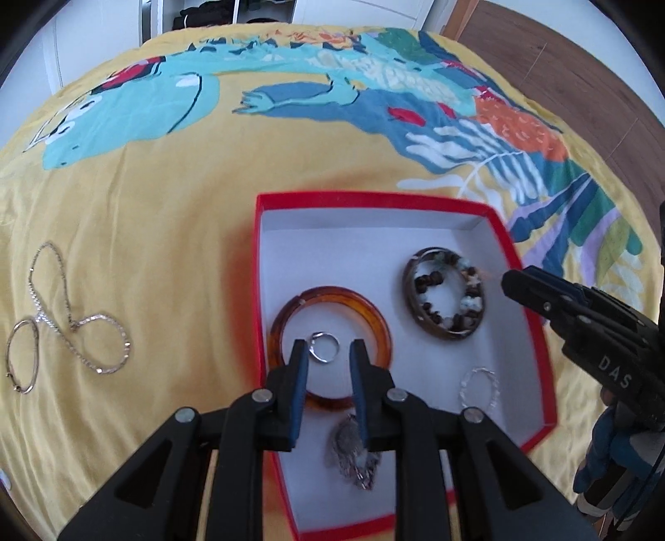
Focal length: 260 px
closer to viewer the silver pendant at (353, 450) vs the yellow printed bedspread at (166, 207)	the silver pendant
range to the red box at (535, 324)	15.5 cm
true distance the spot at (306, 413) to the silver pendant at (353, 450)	3.6 cm
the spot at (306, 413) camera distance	13.2 cm
